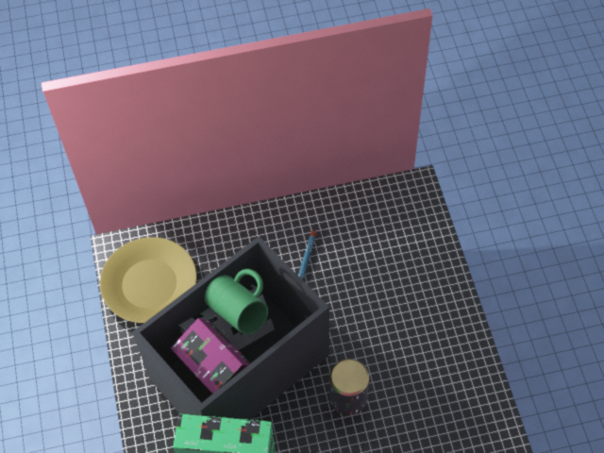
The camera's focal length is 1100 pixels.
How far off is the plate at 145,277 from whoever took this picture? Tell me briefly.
Looks like 2.29 m.
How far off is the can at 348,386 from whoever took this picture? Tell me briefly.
Looks like 2.04 m.
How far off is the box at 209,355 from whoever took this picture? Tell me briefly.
Looks like 1.98 m.
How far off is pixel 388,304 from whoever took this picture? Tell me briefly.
Looks like 2.25 m.
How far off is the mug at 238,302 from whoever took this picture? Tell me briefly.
Looks like 1.98 m.
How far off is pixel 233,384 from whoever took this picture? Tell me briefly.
Looks like 1.93 m.
